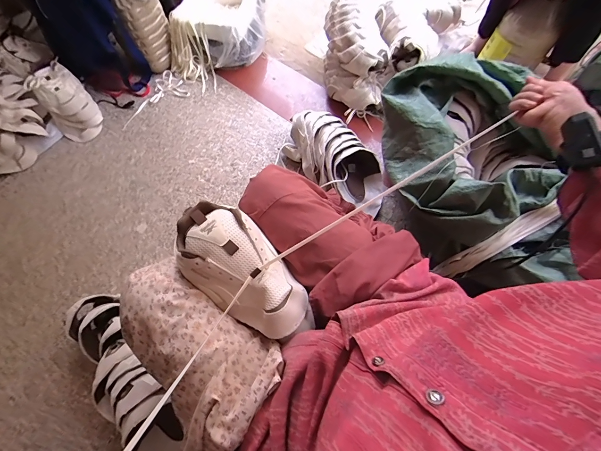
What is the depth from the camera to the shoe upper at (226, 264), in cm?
41.6
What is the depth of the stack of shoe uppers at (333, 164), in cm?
92.5
